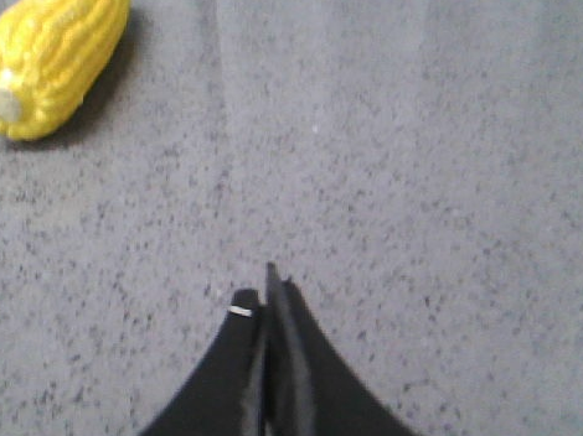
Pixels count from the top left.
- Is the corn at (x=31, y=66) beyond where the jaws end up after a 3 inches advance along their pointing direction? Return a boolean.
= True
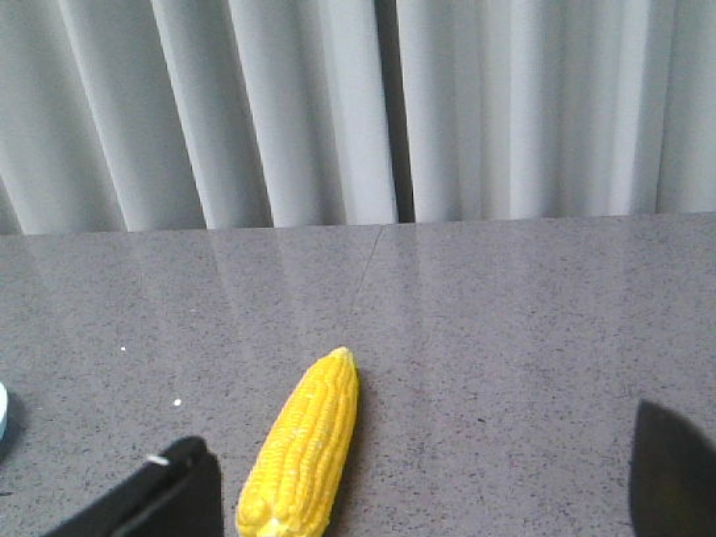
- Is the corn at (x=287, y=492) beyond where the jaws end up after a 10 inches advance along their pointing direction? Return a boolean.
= False
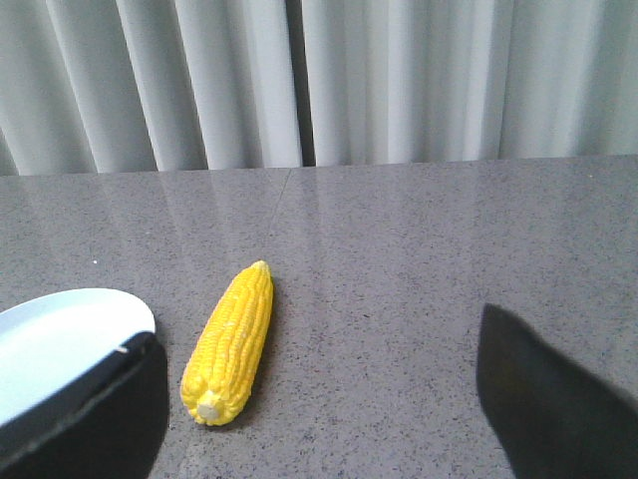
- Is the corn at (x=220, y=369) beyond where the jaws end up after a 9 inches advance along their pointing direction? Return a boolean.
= False
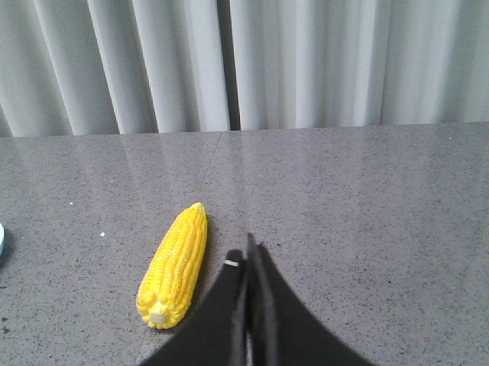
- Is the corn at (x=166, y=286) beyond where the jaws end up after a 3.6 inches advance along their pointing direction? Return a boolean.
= True
